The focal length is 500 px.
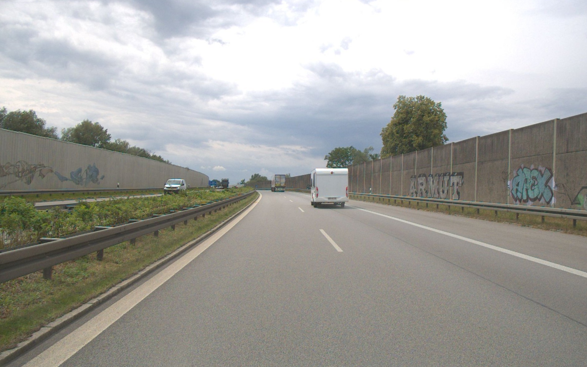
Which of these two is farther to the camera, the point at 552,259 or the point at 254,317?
the point at 552,259

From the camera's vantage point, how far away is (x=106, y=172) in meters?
53.3

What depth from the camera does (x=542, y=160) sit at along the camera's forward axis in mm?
22729

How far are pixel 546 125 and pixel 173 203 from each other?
1659cm

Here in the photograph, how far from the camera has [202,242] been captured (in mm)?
13831

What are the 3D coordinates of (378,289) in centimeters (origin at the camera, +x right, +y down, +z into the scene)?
(124, 148, 739)

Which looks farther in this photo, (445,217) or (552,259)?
(445,217)

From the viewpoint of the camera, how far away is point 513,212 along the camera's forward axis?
23295mm

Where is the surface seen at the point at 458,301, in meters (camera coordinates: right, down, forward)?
(2.20, 1.50, 6.71)

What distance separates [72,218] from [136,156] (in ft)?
185

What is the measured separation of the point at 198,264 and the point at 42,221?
2928 millimetres

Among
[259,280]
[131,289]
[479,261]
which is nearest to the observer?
[131,289]

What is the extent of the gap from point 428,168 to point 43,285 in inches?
1361

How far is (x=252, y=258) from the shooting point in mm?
10704

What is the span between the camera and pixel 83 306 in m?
6.14

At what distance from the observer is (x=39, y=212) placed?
8.68 m

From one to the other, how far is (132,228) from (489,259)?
23.5ft

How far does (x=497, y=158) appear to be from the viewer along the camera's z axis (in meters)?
27.1

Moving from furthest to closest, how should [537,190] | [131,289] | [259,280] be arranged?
[537,190] → [259,280] → [131,289]

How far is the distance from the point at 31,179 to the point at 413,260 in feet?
115

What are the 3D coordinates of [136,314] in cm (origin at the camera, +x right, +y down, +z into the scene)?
(-186, 148, 598)

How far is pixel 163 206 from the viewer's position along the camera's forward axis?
15746 mm
